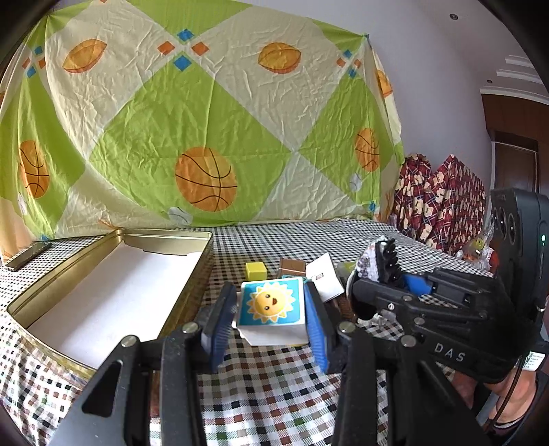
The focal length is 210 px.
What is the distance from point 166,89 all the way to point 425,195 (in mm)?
1035

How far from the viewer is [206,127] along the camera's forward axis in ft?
1.436

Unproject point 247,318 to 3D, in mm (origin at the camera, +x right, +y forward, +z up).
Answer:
(-11, 107, -46)

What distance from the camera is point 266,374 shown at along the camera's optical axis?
147 millimetres

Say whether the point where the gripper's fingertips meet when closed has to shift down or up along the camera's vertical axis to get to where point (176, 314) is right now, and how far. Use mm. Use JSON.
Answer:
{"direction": "down", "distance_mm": 31}

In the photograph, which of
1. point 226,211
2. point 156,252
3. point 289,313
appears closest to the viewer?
point 289,313

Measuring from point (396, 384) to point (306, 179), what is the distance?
0.584 meters

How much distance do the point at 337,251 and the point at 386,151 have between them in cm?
57.4

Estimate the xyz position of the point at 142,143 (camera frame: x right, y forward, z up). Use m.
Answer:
(-0.291, 0.389, 0.210)

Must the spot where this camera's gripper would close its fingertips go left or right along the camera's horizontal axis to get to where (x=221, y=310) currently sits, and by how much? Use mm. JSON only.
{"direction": "left", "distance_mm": 21}

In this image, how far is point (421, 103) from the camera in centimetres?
69.3

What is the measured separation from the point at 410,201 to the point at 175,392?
965mm

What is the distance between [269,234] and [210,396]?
420mm

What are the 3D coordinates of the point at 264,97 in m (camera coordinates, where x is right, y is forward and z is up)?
(-0.010, 0.469, 0.362)

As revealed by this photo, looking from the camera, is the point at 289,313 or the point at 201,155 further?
the point at 201,155

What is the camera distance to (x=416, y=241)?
523mm

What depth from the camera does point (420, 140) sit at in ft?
2.489

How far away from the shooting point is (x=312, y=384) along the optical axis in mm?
137

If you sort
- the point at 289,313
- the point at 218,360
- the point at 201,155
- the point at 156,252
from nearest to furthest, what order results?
the point at 218,360
the point at 289,313
the point at 156,252
the point at 201,155

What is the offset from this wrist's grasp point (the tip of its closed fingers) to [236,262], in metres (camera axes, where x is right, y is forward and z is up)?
(-0.054, 0.227, -0.014)

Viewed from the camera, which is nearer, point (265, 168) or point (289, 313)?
point (289, 313)

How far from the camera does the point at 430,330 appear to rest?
78 millimetres

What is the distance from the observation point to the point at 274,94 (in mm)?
477

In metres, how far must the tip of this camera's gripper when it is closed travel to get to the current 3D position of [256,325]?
0.031

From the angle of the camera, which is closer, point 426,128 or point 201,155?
point 201,155

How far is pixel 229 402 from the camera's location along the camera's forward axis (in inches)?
4.60

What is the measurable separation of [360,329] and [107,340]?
0.707 ft
